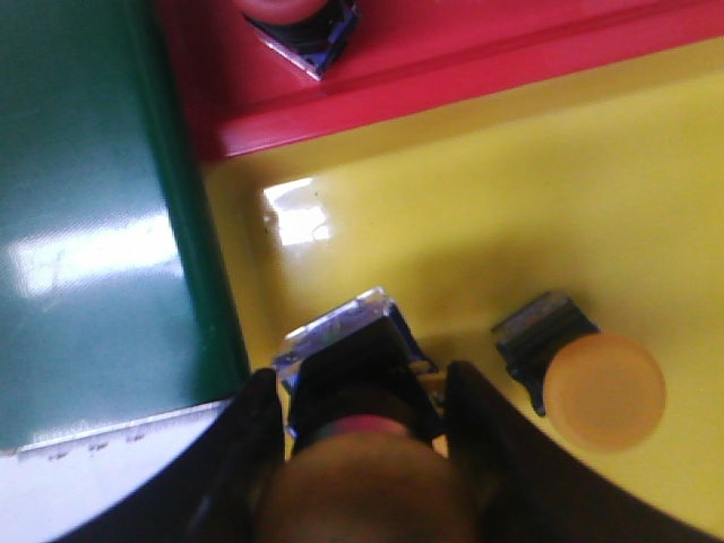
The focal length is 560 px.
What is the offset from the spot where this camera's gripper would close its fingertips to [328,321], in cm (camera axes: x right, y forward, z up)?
(-1.0, 1.5, 1.7)

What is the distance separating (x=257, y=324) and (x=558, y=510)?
19.3 cm

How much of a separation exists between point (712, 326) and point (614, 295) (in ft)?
0.151

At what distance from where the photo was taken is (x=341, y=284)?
0.841 ft

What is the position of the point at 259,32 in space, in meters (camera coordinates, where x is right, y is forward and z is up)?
(-0.040, 0.229, 0.092)

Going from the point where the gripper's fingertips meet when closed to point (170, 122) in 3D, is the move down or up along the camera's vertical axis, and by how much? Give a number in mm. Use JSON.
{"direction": "up", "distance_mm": 77}

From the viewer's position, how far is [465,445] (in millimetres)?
97

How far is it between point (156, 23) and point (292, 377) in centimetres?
13.8

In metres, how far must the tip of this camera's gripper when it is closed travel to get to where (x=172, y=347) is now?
0.100

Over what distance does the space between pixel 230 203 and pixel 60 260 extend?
0.242 ft

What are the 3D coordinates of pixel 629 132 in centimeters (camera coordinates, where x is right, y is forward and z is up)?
(12.0, 24.8, 5.5)

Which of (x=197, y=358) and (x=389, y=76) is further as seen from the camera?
(x=389, y=76)

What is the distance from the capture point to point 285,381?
4.49 inches

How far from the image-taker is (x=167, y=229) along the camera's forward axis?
188 millimetres

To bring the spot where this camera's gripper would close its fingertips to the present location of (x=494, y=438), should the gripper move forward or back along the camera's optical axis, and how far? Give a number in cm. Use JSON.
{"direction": "back", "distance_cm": 3.3}

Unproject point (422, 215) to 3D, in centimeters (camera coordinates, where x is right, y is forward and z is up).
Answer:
(2.9, 25.3, 2.0)

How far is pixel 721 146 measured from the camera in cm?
24.8

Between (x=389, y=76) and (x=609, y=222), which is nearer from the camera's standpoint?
(x=389, y=76)

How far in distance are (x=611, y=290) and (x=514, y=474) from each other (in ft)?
0.666

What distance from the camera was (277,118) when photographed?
0.221m

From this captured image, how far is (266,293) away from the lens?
25.6 cm

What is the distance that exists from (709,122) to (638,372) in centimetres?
13.4

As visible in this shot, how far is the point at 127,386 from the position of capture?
0.630 ft

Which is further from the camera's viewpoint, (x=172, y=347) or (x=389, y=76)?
(x=389, y=76)

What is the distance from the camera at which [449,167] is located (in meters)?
0.251

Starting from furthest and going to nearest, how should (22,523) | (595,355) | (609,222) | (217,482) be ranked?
1. (609,222)
2. (22,523)
3. (595,355)
4. (217,482)

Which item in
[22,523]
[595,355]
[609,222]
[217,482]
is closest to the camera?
[217,482]
